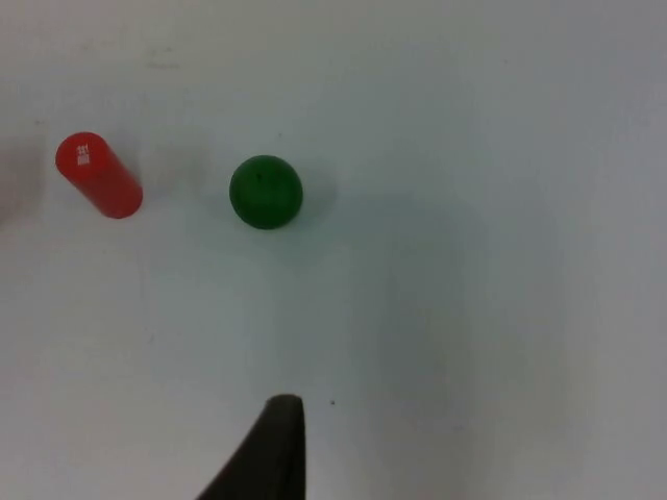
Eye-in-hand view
depth at the spot at pixel (x=274, y=81): 44 centimeters
the spot at pixel (x=434, y=465) to the spot at pixel (x=215, y=207) straight line: 20 centimeters
Distance (the spot at pixel (x=399, y=478), the spot at pixel (x=302, y=260)): 14 centimeters
distance camera to the spot at pixel (x=215, y=207): 41 centimeters
point-to-point distance the spot at pixel (x=425, y=72)–the spot at pixel (x=217, y=435): 28 centimeters
distance camera to the spot at pixel (x=425, y=72): 44 centimeters
the spot at pixel (x=399, y=478) observed depth: 35 centimeters
the spot at pixel (x=302, y=260) distance from lens: 39 centimeters
